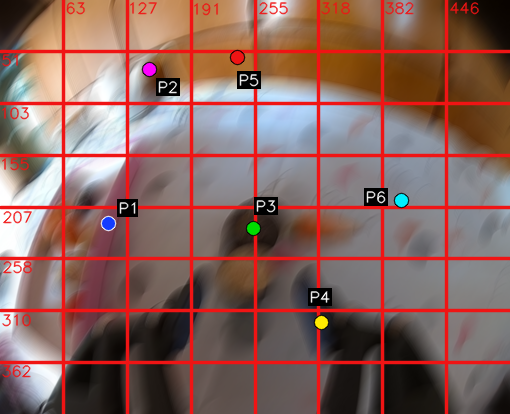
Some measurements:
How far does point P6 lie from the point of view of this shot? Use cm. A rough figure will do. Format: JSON {"value_cm": 18}
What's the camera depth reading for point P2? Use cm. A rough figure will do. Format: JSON {"value_cm": 35}
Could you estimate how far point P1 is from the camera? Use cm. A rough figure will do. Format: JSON {"value_cm": 16}
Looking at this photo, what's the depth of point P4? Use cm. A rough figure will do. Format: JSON {"value_cm": 7}
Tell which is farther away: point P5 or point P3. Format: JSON {"value": "point P5"}
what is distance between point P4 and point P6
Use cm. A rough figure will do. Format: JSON {"value_cm": 19}
